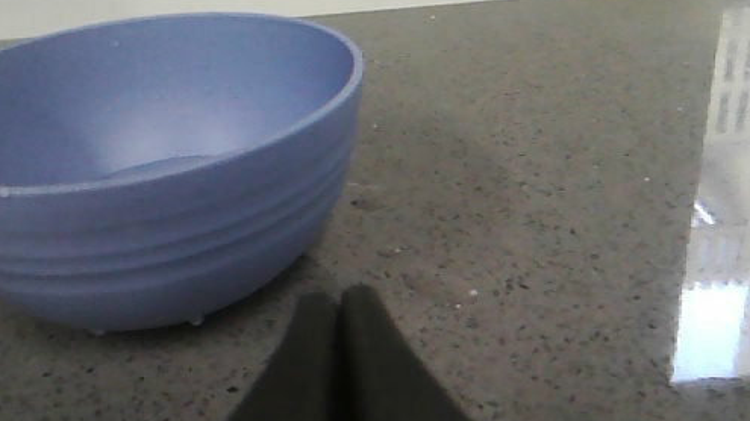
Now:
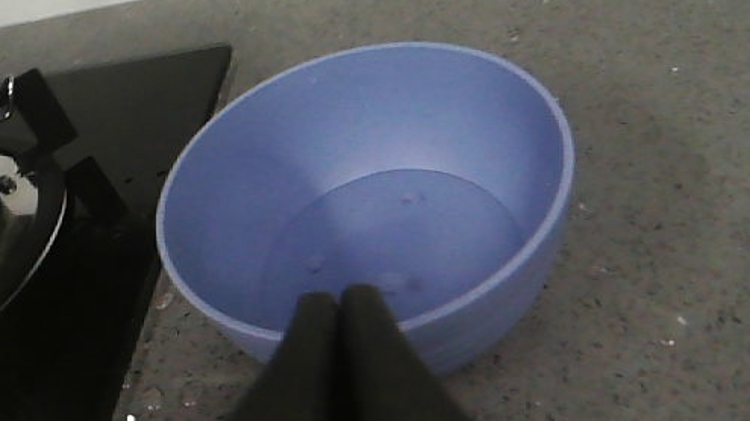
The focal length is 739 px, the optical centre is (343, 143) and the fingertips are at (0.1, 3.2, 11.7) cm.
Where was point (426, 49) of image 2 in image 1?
[240, 19]
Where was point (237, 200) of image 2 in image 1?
out of view
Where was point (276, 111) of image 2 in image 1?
[66, 72]
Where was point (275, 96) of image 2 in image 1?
[67, 52]
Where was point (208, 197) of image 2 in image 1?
out of view
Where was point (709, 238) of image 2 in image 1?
[504, 225]
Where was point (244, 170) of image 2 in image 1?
[15, 123]
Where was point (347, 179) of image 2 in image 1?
[140, 162]
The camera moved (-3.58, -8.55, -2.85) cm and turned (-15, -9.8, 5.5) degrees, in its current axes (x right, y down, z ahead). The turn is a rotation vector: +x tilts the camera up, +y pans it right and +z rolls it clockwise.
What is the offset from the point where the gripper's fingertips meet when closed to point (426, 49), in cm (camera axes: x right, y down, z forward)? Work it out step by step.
Match in image 1: (240, 19)
Lens distortion: small
Corrected for the turn = (240, 19) rotated by (15, 9.8, -5.5) degrees = (342, -186)
Parallax in y = -186 − 49 = -235 px
Pixels from centre = -186 − 143 = -329 px
Depth = (focal length × move down − pixels from centre × move ahead) ÷ parallax = (739 × (-8.55) − (-329) × (-2.85)) ÷ (-235) = (-6318.45 − 937.65) ÷ (-235) = -7256.1 ÷ (-235) = 30.9 cm
Right of the camera = (x − centre x) × depth ÷ focal length = (426 − 343) × 30.9 ÷ 739 = 3.5 cm
Down from the camera = (y − centre y) × depth ÷ focal length = (49 − 143) × 30.9 ÷ 739 = -3.9 cm
From the fingertips = (right, down, depth) − fingertips = (3.5, -3.9, 30.9) − (0.1, 3.2, 11.7) = (3.4, -7.1, 19.2) cm
Between the fingers? no
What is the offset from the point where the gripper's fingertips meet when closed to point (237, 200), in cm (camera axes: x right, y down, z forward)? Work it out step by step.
Match in image 1: out of view, so can't triangulate
Estimated depth ≈ 31.2 cm
Right of the camera = (x − centre x) × depth ÷ focal length = (237 − 343) × 31.2 ÷ 739 = -4.5 cm
Down from the camera = (y − centre y) × depth ÷ focal length = (200 − 143) × 31.2 ÷ 739 = 2.4 cm
From the fingertips = (right, down, depth) − fingertips = (-4.5, 2.4, 31.2) − (0.1, 3.2, 11.7) = (-4.6, -0.8, 19.5) cm
Between the fingers? no
